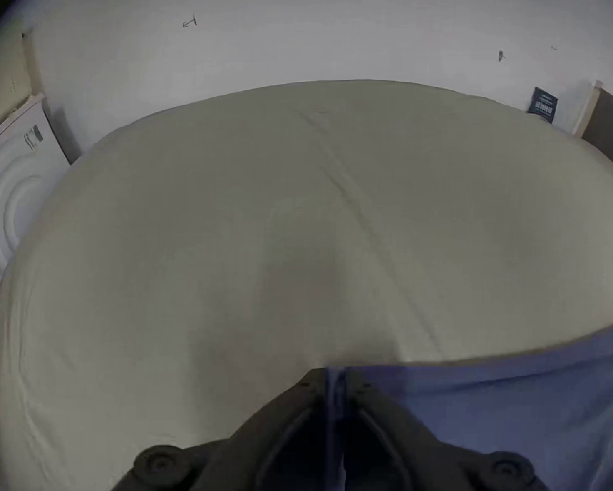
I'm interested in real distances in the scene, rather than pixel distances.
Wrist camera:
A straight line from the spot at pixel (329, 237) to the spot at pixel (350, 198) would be 0.047 meters long.
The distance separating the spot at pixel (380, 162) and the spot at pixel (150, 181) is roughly 0.286 meters.
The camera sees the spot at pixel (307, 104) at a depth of 0.393 meters.
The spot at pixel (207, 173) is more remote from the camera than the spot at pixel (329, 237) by 0.084 meters.
